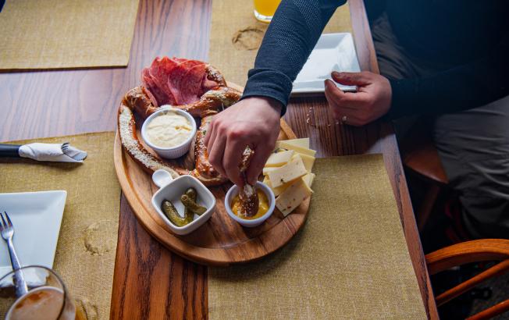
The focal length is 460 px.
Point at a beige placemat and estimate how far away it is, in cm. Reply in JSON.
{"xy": [330, 257], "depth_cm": 68.8}
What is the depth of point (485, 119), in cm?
91.9
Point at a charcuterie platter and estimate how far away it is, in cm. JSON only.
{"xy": [197, 168], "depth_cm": 75.0}
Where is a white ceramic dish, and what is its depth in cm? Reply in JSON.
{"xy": [327, 63], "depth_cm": 87.2}
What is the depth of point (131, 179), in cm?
75.4
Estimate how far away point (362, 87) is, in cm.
81.1
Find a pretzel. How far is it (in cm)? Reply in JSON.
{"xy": [194, 108], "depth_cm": 79.8}
